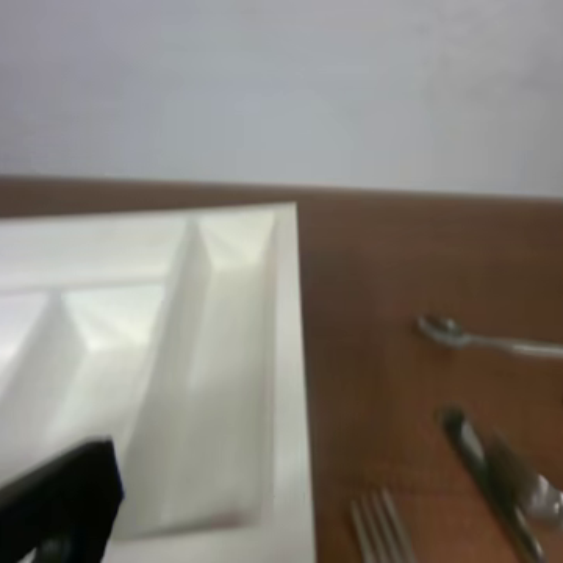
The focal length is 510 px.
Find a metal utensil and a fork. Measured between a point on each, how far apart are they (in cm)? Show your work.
Metal utensil: at (440, 327), depth ≈ 40.5 cm
Fork: at (383, 540), depth ≈ 26.3 cm
Gap across the image ≈ 11.1 cm
Depth gap = 40.5 - 26.3 = 14.2 cm
Distance = sqrt(gap across the image^2 + depth gap^2) = sqrt(11.1^2 + 14.2^2) = 18.0 cm
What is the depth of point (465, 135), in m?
0.582
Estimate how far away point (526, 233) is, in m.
0.537
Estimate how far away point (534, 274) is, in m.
0.470
